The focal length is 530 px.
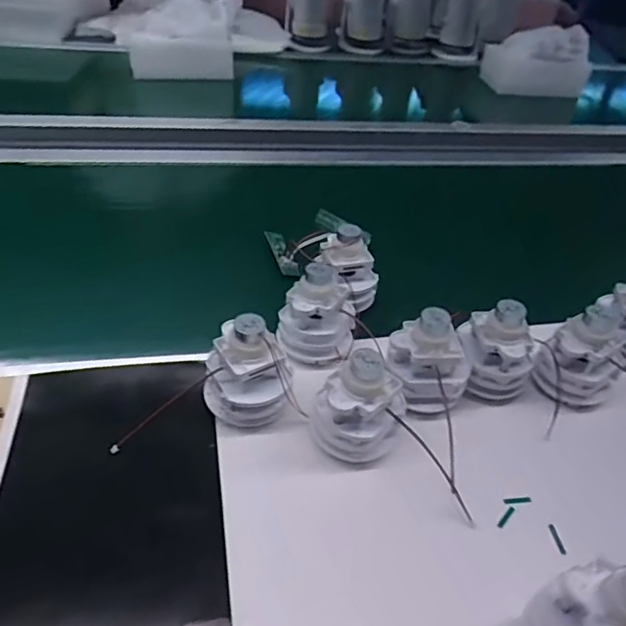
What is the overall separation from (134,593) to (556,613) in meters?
0.245

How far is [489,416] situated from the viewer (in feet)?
1.738

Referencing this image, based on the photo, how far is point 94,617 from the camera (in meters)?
0.314

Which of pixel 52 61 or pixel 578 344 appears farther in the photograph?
pixel 52 61

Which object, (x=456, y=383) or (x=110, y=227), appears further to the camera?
(x=110, y=227)

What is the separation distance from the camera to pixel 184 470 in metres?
0.392

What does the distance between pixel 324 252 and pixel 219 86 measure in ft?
2.614

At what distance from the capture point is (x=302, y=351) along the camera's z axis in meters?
0.474

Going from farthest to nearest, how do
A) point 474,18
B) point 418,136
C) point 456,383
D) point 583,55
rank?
point 474,18 → point 583,55 → point 418,136 → point 456,383

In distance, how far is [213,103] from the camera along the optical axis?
3.882 ft

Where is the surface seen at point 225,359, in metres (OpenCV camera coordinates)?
(-0.066, 0.035, 0.400)

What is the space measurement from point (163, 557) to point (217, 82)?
1.044m

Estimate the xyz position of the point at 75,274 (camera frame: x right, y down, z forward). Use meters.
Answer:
(-0.464, -0.074, 1.036)

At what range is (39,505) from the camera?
0.367m

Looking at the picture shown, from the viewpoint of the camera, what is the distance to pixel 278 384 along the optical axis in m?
0.412

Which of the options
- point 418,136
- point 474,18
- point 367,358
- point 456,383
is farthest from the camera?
point 474,18

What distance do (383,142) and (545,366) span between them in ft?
2.182

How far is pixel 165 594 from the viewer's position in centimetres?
32.7

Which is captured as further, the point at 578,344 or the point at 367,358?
the point at 578,344

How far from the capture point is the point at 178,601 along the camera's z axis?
324mm

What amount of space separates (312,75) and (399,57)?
26.1 centimetres

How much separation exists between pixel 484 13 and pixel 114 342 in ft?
4.001

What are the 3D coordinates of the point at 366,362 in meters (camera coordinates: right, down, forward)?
(0.038, 0.035, 0.377)
